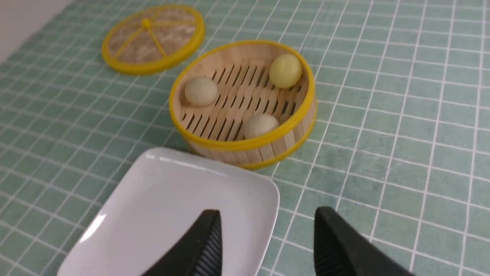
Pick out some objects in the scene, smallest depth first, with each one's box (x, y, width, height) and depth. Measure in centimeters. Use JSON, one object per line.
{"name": "white rectangular plate", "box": [58, 148, 221, 128], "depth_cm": 51.3}
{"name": "yellow-green bun", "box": [269, 54, 33, 35], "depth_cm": 53.1}
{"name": "bamboo steamer basket", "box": [169, 41, 148, 128], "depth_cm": 60.8}
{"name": "bamboo steamer lid", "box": [102, 5, 102, 69], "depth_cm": 71.8}

